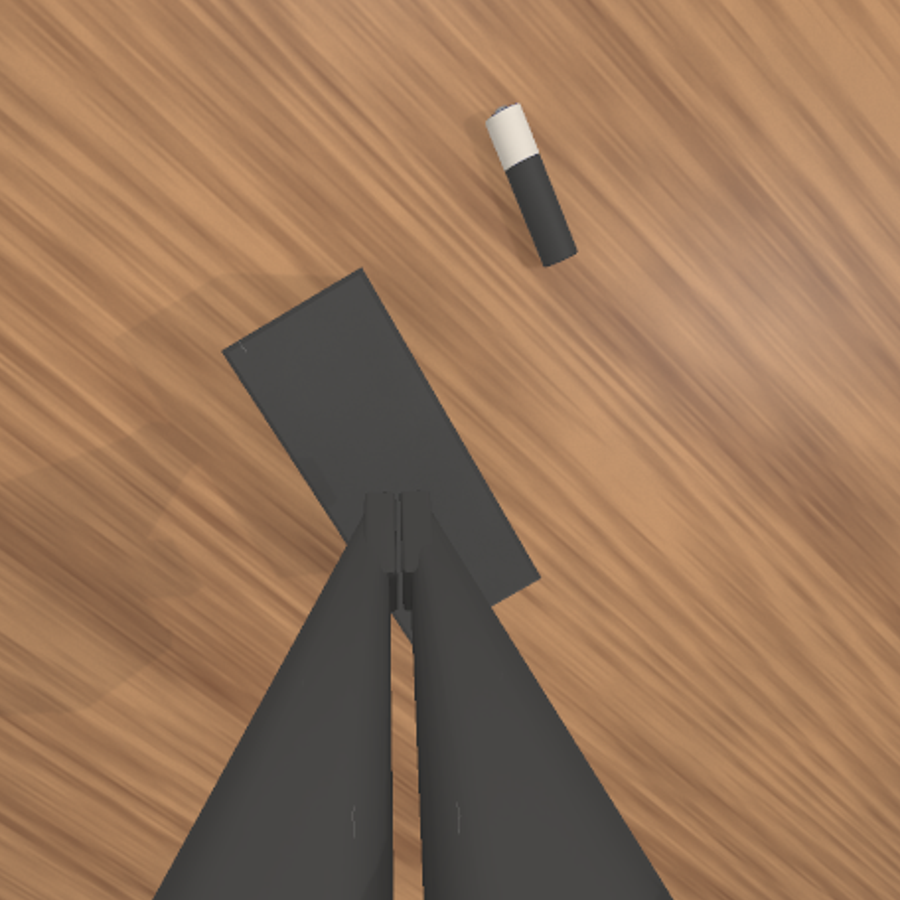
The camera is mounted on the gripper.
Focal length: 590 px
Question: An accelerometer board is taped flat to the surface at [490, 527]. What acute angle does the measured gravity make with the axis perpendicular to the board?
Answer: ~0 deg

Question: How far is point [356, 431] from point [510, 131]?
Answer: ~94 millimetres

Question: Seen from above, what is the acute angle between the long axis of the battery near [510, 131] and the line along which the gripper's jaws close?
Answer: ~66 deg

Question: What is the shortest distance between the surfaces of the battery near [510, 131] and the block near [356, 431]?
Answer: ~47 millimetres

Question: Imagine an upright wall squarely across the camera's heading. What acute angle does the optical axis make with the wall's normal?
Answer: ~74 deg

